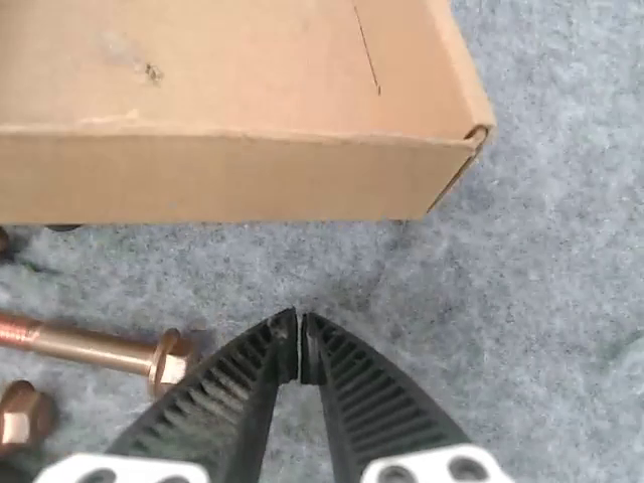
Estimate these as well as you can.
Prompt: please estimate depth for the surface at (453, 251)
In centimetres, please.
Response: 16.4 centimetres.

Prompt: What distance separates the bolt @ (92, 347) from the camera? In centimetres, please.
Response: 13.3 centimetres.

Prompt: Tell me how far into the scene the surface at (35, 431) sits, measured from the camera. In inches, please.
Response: 5.0 inches.

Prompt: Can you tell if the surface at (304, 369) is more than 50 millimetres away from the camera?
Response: Yes.

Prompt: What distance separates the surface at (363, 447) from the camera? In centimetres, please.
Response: 7.9 centimetres.

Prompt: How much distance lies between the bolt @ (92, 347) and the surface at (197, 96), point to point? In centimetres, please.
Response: 9.1 centimetres.

